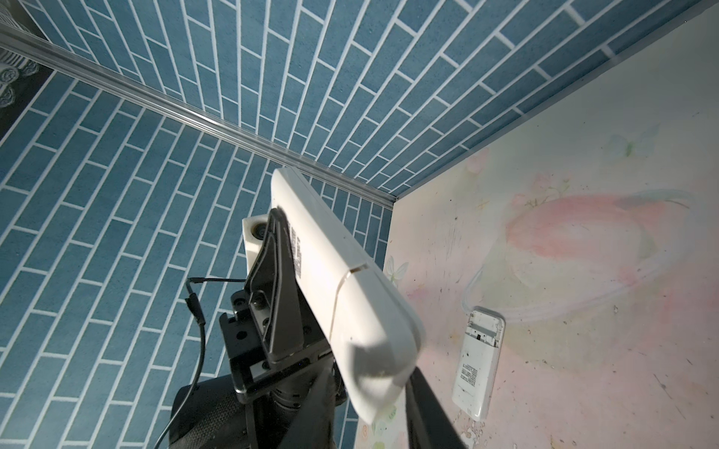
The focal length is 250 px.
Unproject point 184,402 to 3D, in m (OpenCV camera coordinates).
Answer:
(-0.140, 0.120, 0.194)

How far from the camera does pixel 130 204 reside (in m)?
0.550

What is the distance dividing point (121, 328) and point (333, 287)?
0.638 meters

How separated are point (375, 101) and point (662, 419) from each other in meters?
0.530

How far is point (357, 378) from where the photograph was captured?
0.333ft

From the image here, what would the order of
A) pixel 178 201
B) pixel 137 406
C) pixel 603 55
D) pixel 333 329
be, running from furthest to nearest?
pixel 178 201 > pixel 137 406 > pixel 603 55 > pixel 333 329

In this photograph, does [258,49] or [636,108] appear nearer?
[636,108]

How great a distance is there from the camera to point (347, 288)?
0.333ft

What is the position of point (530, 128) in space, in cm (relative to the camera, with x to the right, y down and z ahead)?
(26.4, -16.0, 40.7)

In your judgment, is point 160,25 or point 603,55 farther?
point 160,25

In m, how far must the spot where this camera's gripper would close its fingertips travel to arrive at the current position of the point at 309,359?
0.097

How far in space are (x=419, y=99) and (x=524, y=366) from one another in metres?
0.429

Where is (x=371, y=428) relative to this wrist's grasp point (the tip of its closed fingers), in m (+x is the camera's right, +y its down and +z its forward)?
(0.012, 0.347, 0.461)

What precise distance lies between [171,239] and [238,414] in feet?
1.683

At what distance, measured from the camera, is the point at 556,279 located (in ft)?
1.013

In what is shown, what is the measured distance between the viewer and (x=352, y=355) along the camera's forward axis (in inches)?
4.06

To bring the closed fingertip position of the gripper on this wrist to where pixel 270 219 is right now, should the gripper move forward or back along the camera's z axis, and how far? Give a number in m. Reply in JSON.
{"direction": "forward", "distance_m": 0.060}

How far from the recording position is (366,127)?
56.5 cm

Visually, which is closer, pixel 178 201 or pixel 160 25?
pixel 160 25

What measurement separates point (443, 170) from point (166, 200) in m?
0.649

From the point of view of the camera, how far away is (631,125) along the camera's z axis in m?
0.286

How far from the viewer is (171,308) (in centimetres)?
54.6

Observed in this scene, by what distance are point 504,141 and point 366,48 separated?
0.909 ft

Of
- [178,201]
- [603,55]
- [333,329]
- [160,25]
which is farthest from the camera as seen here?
[178,201]

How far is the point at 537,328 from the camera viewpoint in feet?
1.021

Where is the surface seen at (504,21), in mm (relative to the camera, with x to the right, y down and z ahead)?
(181, -262, 331)

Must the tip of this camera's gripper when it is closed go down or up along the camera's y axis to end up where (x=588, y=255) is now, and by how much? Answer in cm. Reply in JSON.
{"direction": "up", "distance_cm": 2.9}
